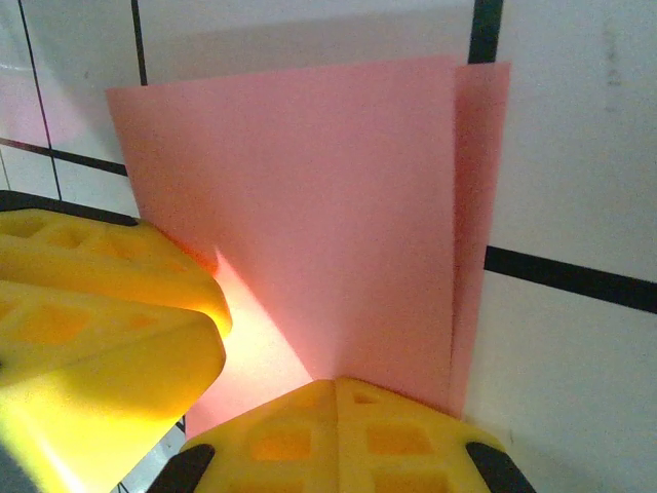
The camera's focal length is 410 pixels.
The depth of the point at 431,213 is 7 centimeters.
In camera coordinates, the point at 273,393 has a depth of 11 centimeters.
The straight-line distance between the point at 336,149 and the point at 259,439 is 5 centimeters.
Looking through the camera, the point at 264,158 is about 8 centimeters away.
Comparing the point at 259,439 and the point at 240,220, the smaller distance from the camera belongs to the point at 259,439.
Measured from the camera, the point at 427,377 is 7 centimeters away.
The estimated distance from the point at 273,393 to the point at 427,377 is 5 centimeters.
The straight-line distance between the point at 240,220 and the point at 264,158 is 2 centimeters.
